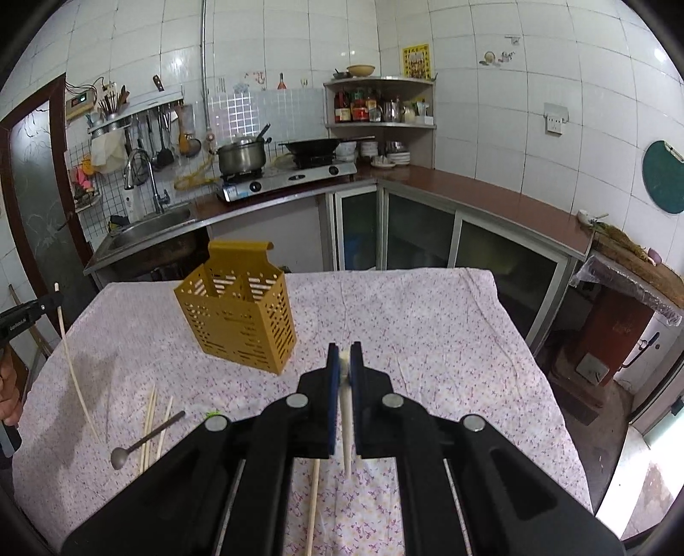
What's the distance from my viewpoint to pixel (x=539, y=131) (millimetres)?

929 millimetres, roughly.

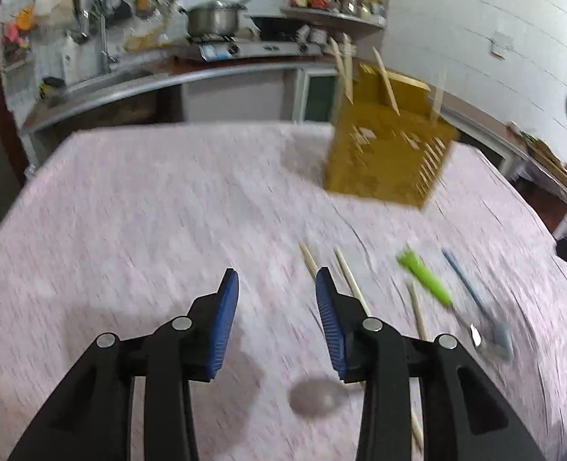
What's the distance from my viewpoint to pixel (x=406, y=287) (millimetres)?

245 millimetres, roughly.

